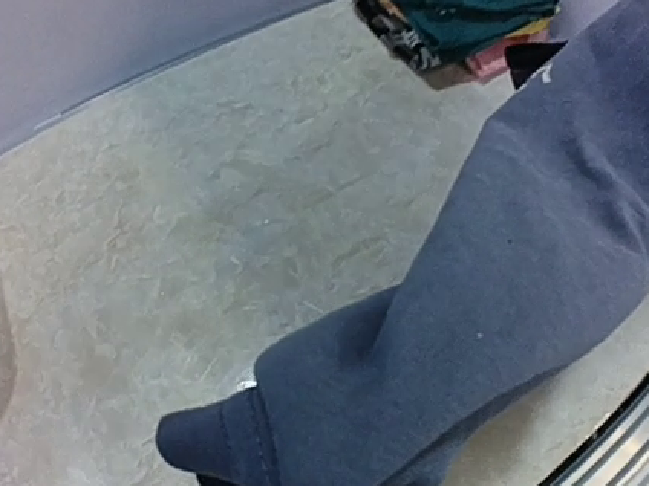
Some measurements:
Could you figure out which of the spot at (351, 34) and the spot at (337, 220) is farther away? the spot at (351, 34)
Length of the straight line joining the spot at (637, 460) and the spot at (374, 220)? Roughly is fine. Approximately 417 millimetres.
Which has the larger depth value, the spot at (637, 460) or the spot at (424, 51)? the spot at (424, 51)
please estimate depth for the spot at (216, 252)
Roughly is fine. 571 millimetres, roughly.
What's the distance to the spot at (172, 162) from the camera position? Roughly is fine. Roughly 621 millimetres from the viewpoint.
